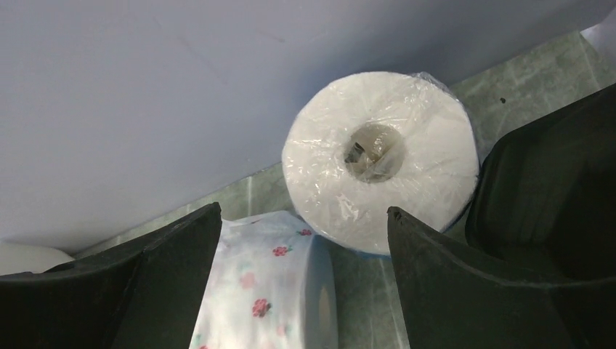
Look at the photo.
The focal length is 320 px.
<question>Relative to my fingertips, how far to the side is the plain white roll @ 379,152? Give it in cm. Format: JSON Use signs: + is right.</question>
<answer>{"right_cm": 4.3}</answer>
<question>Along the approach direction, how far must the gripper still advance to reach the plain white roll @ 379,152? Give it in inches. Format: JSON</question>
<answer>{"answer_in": 1.6}</answer>
